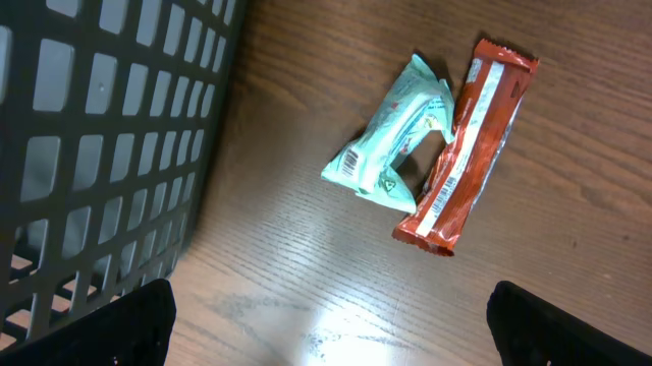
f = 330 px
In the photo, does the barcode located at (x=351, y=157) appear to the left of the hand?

No.

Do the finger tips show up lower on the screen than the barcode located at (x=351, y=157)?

Yes.

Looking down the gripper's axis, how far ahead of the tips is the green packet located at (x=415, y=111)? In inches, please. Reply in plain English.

The axial distance from the jaws to the green packet located at (x=415, y=111) is 6.6in.

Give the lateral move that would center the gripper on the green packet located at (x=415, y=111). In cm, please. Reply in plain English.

The left/right displacement of the green packet located at (x=415, y=111) relative to the tool tip is 6.3cm to the right.

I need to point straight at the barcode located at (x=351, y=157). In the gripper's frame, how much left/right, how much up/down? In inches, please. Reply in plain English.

In the tool frame, pointing the fingers straight at the barcode located at (x=351, y=157) calls for a shift of 0.7in to the right and 0.9in down.

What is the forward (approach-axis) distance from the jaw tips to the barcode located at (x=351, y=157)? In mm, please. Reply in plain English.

The axial distance from the jaws to the barcode located at (x=351, y=157) is 172mm.

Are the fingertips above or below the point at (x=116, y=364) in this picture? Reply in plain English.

The fingertips appear above the point at (x=116, y=364) in the picture.

